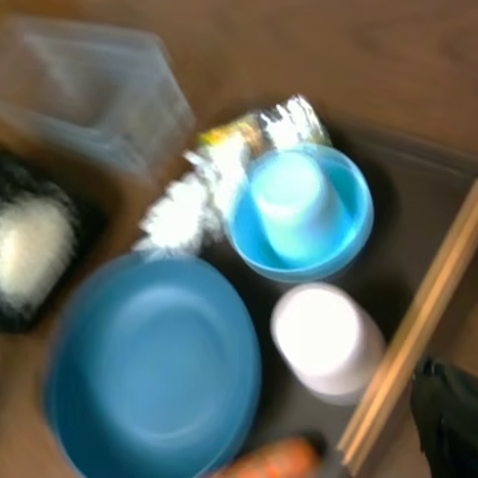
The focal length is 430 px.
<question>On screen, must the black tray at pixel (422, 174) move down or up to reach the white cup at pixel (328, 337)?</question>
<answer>down</answer>
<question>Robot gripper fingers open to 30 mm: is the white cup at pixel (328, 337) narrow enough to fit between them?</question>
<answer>nope</answer>
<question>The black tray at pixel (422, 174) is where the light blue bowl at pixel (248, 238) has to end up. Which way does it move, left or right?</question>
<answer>right</answer>
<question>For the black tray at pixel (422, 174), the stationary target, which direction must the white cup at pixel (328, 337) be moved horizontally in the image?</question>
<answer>right</answer>
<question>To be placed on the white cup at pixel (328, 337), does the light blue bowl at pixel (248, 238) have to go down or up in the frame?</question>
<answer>down</answer>
